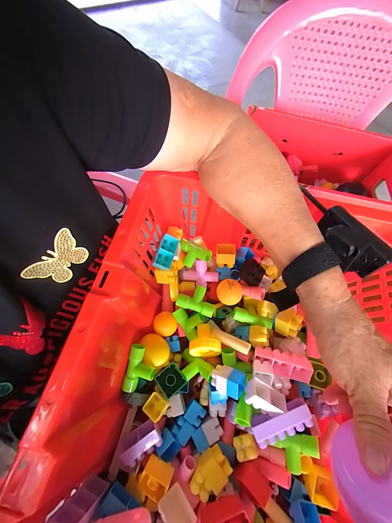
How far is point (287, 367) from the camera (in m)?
0.27
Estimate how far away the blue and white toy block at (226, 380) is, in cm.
27.0
